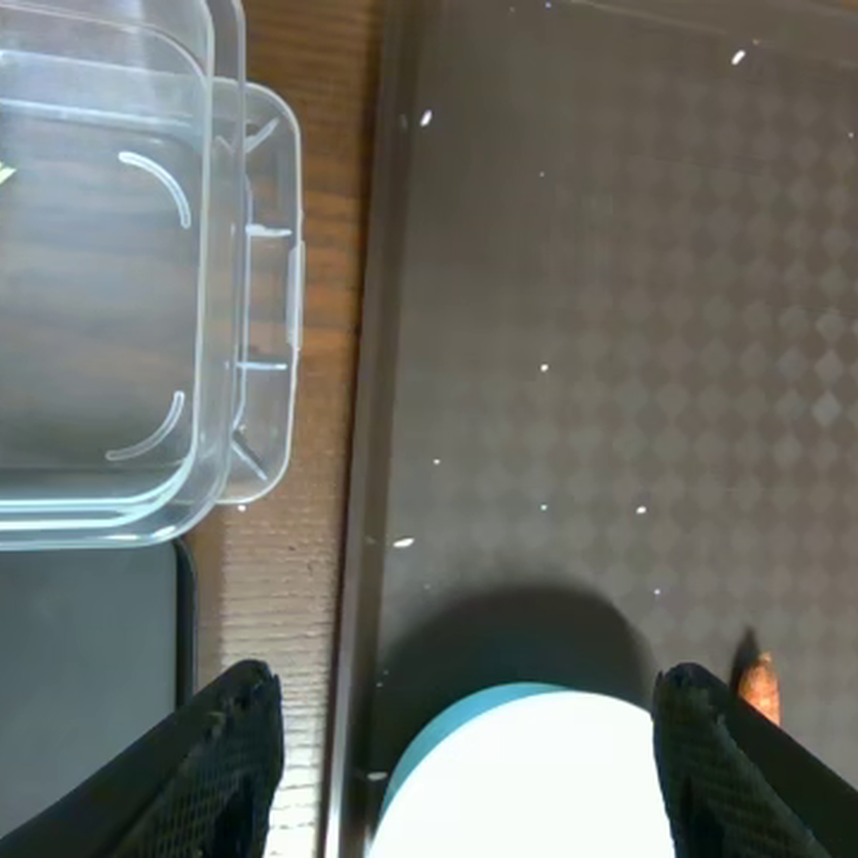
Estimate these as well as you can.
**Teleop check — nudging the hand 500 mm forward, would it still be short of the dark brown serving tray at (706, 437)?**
no

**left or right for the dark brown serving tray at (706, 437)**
right

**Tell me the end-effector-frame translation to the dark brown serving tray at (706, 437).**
right by 96 mm, down by 66 mm, forward by 205 mm

